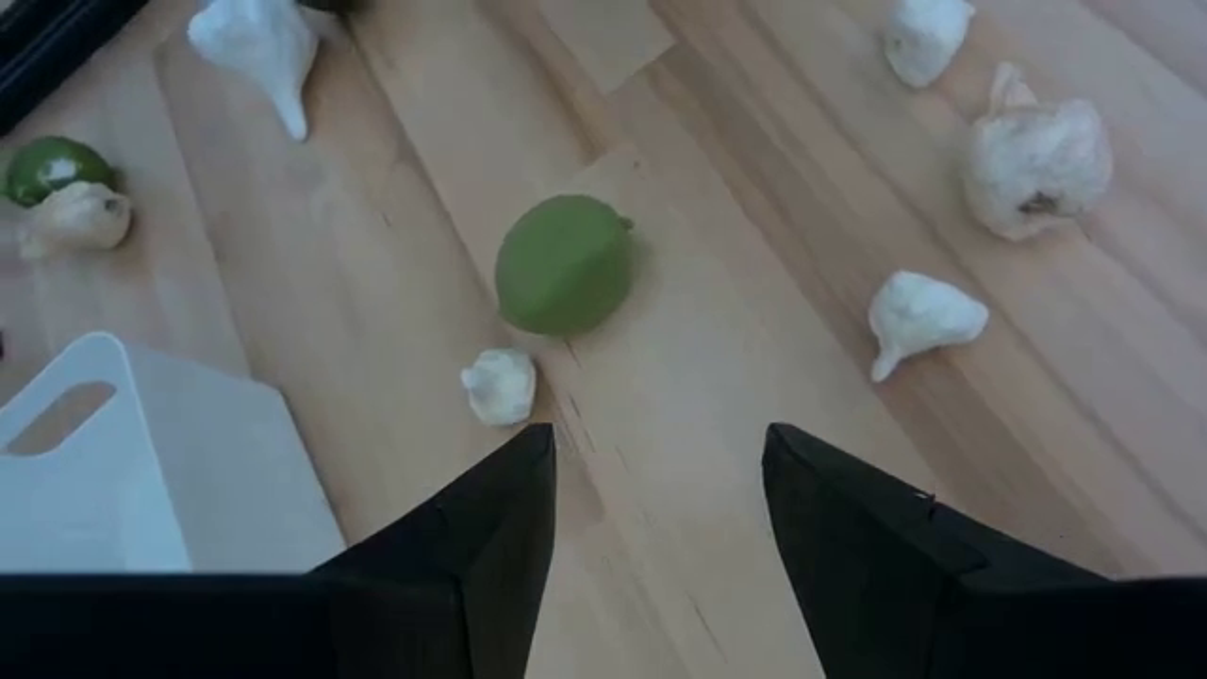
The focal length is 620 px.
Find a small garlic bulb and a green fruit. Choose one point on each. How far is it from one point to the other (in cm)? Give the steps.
Small garlic bulb: pixel (500, 383), depth ≈ 24.7 cm
Green fruit: pixel (561, 264), depth ≈ 23.1 cm
Offset across the image ≈ 5.2 cm
Depth offset = 24.7 - 23.1 = 1.6 cm
Total distance = √(offset across the image² + depth offset²) = √(5.2² + 1.6²) = 5.4 cm
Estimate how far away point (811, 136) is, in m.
0.249
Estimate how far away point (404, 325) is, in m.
0.296
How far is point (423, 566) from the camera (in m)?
0.059
